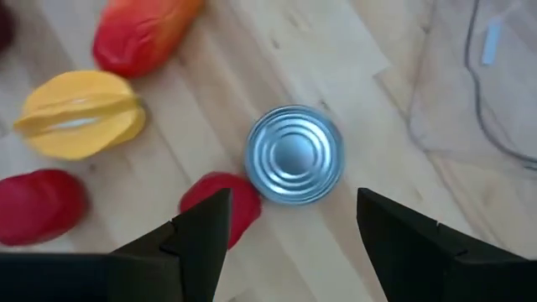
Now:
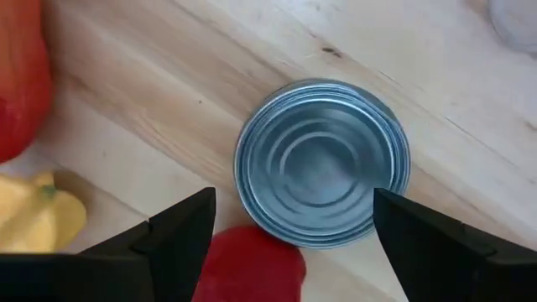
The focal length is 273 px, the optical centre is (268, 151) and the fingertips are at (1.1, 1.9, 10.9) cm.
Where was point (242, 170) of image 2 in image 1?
[249, 144]
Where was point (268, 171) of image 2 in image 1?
[264, 149]
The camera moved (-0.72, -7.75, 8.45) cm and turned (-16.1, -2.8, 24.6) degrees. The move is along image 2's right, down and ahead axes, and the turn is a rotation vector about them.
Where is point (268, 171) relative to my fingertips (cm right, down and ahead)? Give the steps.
In image 1: (264, 149)
Lens distortion: small
Without the rotation = (264, 149) rotated by (16.1, 2.8, -24.6) degrees = (260, 72)
Parallax in y = 72 - 171 = -99 px
Pixels from centre = 72 - 151 = -79 px
Depth = (focal length * move down - pixels from centre * move ahead) / parallax = (273 * (-7.75) - (-79) * 8.45) / (-99) = (-2115.75 - (-667.55)) / (-99) = -1448.2 / (-99) = 14.6 cm
Right of the camera = (x - centre x) * depth / focal length = (268 - 268) * 14.6 / 273 = 0.0 cm
Down from the camera = (y - centre y) * depth / focal length = (171 - 151) * 14.6 / 273 = 1.1 cm
Offset = (right, down, depth) - fingertips = (0.0, 1.1, 14.6) - (1.1, 1.9, 10.9) = (-1.1, -0.8, 3.7) cm
Would the fingertips close on that exact spot? no
